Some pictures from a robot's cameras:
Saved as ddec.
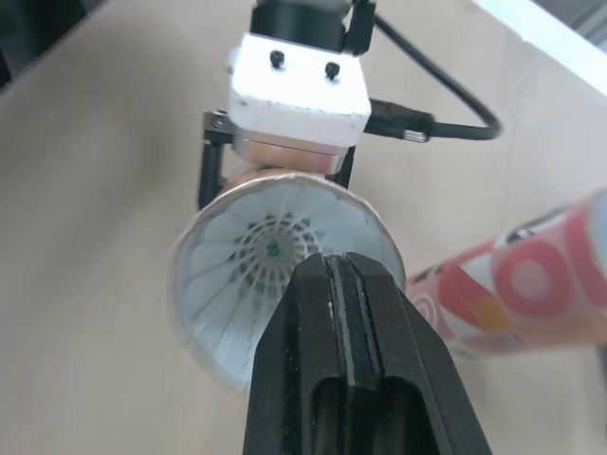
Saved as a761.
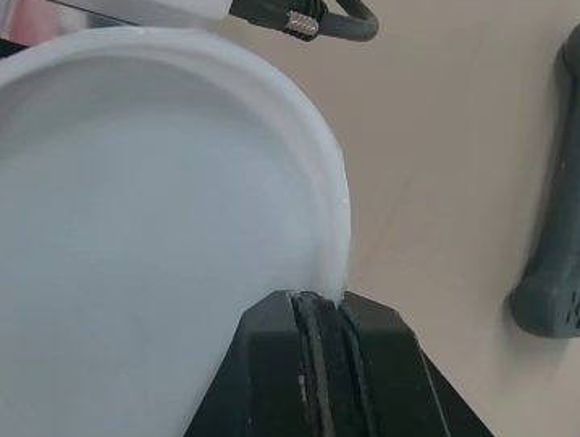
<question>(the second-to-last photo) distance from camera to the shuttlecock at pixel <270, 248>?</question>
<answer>I'd estimate 134 mm.</answer>
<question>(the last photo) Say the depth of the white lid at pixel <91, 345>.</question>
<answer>That's 98 mm.</answer>
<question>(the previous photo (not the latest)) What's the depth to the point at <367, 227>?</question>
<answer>117 mm.</answer>
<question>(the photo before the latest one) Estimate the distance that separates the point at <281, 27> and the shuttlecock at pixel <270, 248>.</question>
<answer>99 mm</answer>
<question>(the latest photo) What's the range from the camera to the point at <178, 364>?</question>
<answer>Its depth is about 101 mm.</answer>
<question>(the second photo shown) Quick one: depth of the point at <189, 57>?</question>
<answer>The point at <189, 57> sits about 91 mm away.</answer>
